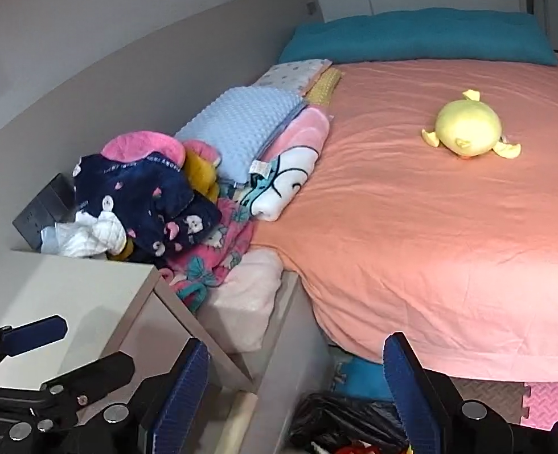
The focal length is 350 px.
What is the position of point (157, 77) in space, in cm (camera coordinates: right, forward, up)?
(-38.2, 98.2, 47.1)

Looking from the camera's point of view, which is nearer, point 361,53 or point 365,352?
point 365,352

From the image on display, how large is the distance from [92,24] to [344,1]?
2120 millimetres

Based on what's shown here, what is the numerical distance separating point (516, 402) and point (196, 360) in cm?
97.4

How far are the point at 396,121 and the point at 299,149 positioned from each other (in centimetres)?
36.2

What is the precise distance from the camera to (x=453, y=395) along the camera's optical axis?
0.257 ft

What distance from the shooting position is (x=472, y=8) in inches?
76.15

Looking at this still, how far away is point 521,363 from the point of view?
25.19 inches

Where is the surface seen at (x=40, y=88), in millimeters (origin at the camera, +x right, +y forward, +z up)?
(-560, 634, 336)

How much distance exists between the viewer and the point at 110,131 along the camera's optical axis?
32.93 inches

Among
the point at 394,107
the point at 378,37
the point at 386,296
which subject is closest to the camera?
the point at 386,296

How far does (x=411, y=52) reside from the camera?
1.43 m

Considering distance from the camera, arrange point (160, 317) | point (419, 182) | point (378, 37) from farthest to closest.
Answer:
1. point (378, 37)
2. point (419, 182)
3. point (160, 317)

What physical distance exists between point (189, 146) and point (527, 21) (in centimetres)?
174.6

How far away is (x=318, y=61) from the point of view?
4.643 feet

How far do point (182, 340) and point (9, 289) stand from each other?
0.35 meters

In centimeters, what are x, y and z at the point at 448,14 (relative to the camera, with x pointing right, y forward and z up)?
(83.0, 138.0, 109.6)

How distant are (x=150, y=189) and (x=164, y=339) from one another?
0.998ft

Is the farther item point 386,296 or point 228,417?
point 386,296

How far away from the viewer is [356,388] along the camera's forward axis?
0.91 metres

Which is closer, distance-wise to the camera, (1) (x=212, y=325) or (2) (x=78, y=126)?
(1) (x=212, y=325)

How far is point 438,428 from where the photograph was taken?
0.07m

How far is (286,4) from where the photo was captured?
5.890ft
